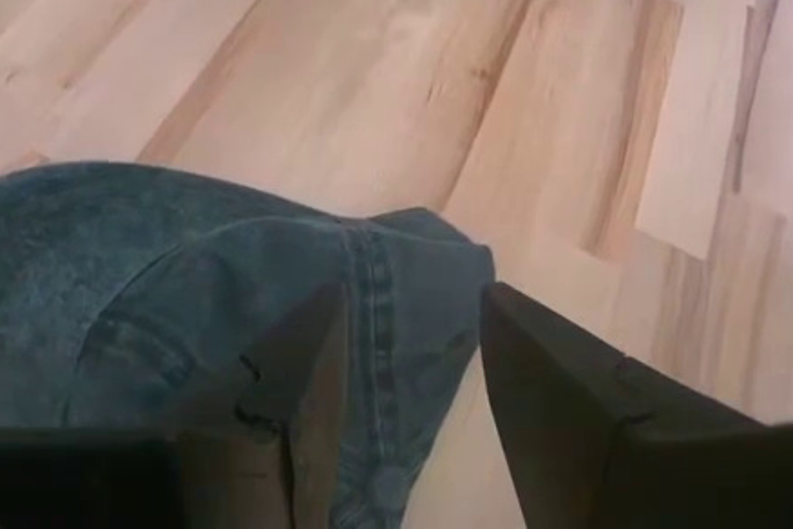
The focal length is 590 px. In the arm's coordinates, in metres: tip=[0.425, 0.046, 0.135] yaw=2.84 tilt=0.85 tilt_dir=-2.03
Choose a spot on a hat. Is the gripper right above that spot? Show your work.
Hat: at (134, 312)
Spot straight below the gripper: (327, 414)
Error right in the picture ≈ -0.073 m
Error up in the picture ≈ 0.026 m
Picture right, in the arm's axes = (cos(yaw), sin(yaw)) = (cos(2.84), sin(2.84)) = (-0.955, 0.297)
Picture up, in the arm's axes = (-sin(yaw), cos(yaw)) = (-0.297, -0.955)
Move = error right × picture right + error up × picture up = -0.073 × (-0.955, 0.297) + 0.026 × (-0.297, -0.955) = (0.062, -0.047) m
New position = tip + move = (0.425, 0.046) + (0.062, -0.047) = (0.487, -0.001) m
Distance to move = √(0.062² + (-0.047)²) = 0.078 m
Lined up (within 0.02 m)? 0.078 ≥ 0.02, so no
